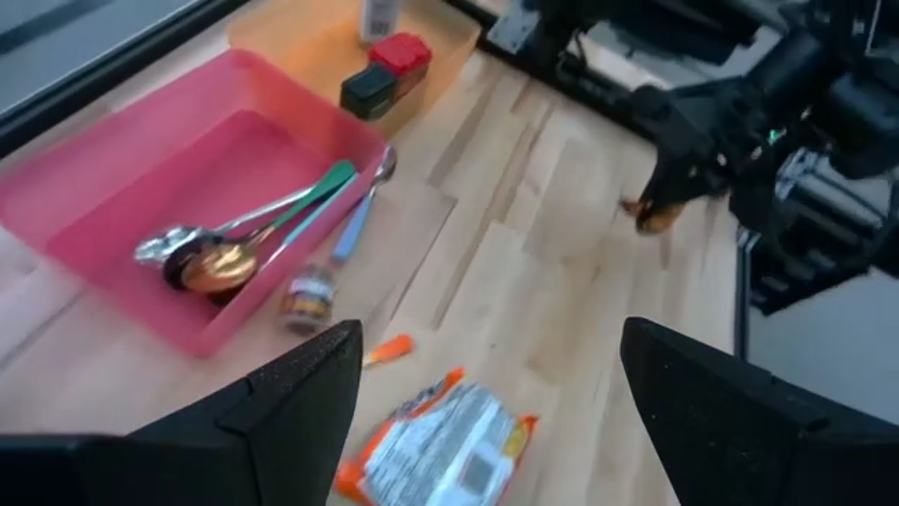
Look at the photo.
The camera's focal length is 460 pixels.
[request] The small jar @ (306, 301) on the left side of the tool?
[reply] Yes
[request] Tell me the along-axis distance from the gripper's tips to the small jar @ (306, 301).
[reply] Roughly 0.234 m ahead of the tips.
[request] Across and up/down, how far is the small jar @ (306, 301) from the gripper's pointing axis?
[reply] You'd move 0.129 m to the left and 0.103 m down.
